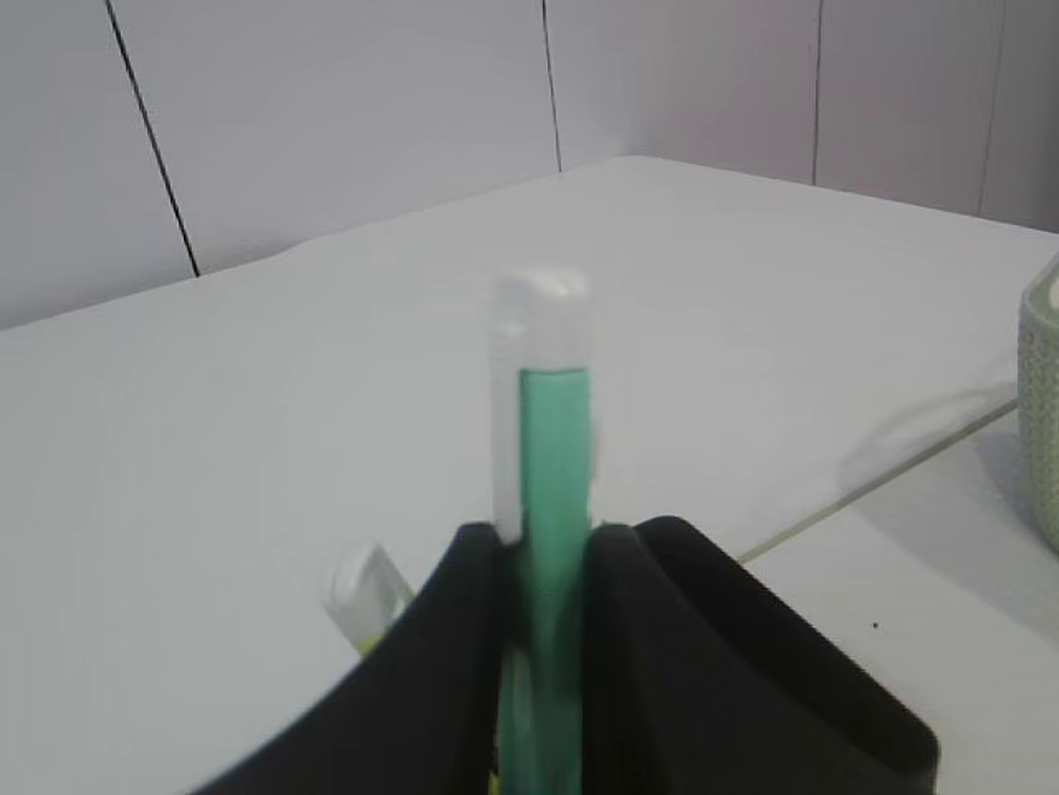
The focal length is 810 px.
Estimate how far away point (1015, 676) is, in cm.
25.2
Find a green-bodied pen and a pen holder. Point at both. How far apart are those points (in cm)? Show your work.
Green-bodied pen: pixel (541, 418), depth: about 10.7 cm
Pen holder: pixel (1031, 340), depth: about 26.8 cm
Offset across the image: about 16.3 cm
Depth offset = 26.8 - 10.7 = 16.1 cm
Total distance = sqrt(offset across the image^2 + depth offset^2) = sqrt(16.3^2 + 16.1^2) = 22.9 cm
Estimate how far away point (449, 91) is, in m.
0.806
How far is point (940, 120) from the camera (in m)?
1.228
